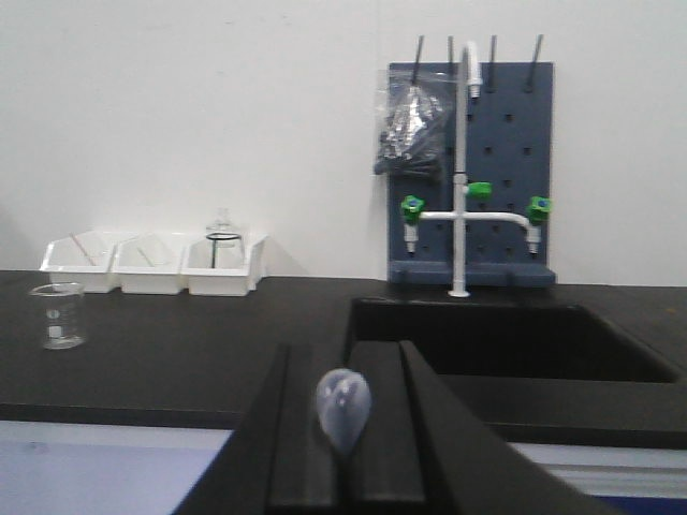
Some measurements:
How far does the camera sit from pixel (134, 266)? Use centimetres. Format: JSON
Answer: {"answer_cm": 127.5}
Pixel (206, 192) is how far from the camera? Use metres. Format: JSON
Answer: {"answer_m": 1.408}
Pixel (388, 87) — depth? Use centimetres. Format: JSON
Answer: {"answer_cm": 133.2}
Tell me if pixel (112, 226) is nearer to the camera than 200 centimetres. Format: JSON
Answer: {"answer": true}
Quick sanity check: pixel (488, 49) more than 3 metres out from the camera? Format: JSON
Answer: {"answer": false}
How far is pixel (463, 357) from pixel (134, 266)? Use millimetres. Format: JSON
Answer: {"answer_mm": 800}
